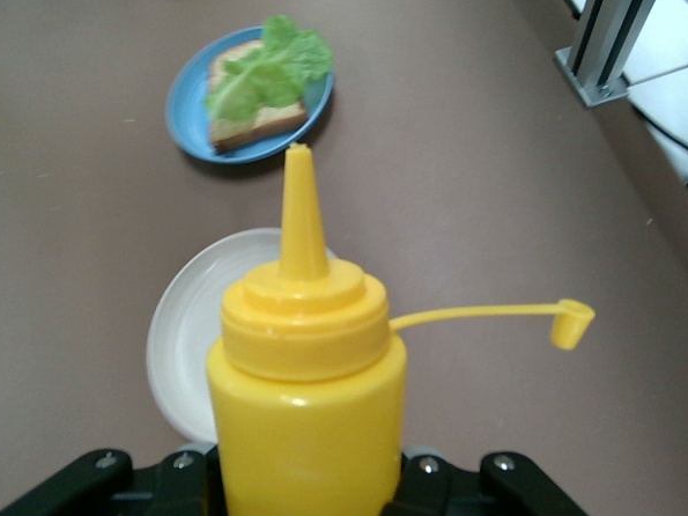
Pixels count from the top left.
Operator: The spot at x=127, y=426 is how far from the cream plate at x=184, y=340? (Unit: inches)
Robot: 3.7 inches.
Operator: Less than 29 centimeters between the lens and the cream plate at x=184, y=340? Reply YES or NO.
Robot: NO.
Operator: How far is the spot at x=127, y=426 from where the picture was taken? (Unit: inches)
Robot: 16.3 inches.
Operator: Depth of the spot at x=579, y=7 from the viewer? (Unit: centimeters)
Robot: 50.1 centimeters.
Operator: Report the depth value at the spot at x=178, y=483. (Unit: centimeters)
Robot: 10.6 centimeters.
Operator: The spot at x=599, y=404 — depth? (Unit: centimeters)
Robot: 33.7 centimeters.
